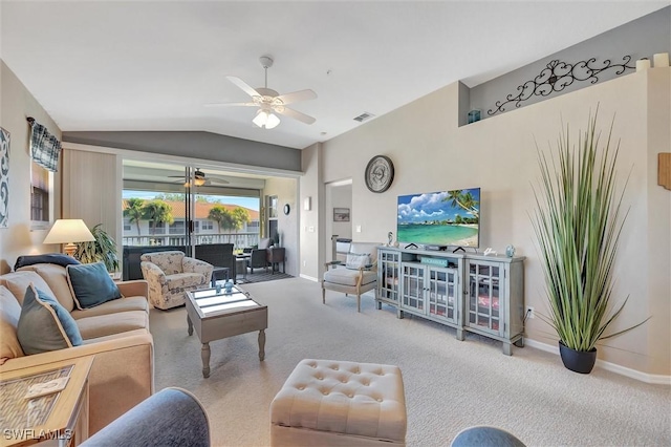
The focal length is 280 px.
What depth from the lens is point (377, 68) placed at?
3125 mm

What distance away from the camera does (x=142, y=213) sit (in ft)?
16.4

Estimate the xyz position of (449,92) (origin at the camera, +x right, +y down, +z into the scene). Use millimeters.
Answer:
(1512, -1734, 3658)

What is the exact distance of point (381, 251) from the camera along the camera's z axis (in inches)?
161

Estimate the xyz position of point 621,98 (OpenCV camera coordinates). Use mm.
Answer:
(2497, -1095, 2406)

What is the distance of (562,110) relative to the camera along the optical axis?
2746 millimetres

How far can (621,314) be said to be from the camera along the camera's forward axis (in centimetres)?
239

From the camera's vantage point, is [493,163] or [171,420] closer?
[171,420]

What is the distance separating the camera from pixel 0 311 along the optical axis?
1.40 metres

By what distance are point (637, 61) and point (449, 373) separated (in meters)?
3.14

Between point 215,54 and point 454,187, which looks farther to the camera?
point 454,187

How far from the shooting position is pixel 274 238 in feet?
23.8

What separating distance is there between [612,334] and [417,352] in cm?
167

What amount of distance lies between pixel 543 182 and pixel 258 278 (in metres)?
5.52

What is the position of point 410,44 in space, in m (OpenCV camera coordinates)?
(0.73, -1.75, 2.69)

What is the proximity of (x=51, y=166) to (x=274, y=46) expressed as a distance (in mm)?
3170

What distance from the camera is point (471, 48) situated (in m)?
2.83

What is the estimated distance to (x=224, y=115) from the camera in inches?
177

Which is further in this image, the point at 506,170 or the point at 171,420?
the point at 506,170

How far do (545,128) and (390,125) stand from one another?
2190 millimetres

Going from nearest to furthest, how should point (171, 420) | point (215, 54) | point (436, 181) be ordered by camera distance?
point (171, 420)
point (215, 54)
point (436, 181)

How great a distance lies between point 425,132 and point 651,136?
2.24m

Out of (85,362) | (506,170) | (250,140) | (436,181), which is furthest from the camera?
(250,140)
